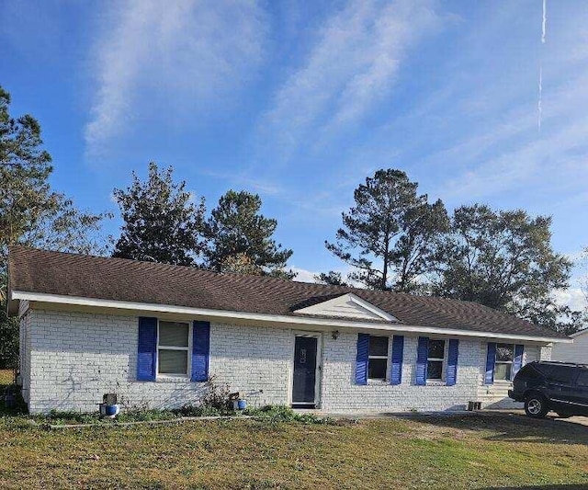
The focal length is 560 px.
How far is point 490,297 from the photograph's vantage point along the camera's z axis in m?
41.2

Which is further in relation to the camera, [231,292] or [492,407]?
[492,407]

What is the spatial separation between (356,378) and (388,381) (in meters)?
1.16

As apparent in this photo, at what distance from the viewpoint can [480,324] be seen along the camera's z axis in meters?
19.3

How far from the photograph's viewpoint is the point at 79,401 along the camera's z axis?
41.1 feet

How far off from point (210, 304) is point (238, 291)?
2.14 meters

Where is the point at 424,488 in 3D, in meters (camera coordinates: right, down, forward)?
(1.95, 3.63, 8.38)

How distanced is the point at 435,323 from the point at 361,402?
354cm

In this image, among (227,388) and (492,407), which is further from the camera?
(492,407)

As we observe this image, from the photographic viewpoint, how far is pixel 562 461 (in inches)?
448

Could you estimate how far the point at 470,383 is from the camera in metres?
18.5

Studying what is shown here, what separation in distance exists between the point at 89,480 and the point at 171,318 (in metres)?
6.42

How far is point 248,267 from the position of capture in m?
36.1

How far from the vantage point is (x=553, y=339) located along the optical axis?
20281mm

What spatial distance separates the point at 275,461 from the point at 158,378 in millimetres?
5015

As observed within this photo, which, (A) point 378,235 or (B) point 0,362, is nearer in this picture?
(B) point 0,362

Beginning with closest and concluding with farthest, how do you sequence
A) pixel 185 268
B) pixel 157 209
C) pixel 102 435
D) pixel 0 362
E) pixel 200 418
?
pixel 102 435 → pixel 200 418 → pixel 185 268 → pixel 0 362 → pixel 157 209

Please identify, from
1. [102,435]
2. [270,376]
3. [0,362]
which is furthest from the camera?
[0,362]

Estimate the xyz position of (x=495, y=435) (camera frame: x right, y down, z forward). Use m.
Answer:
(5.00, 4.72, 13.92)

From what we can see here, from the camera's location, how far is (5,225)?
28734 mm

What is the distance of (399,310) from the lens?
726 inches

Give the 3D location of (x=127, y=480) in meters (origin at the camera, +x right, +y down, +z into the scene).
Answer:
(-2.30, 3.24, 7.74)

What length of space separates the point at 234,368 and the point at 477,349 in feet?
29.0
